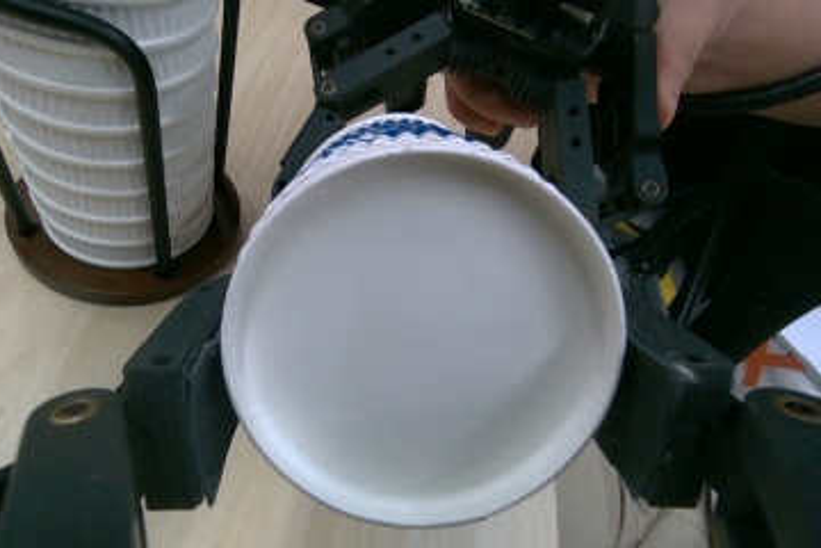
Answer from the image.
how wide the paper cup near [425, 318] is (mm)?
Maybe 60 mm.
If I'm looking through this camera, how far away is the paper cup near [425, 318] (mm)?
Depth: 77 mm.
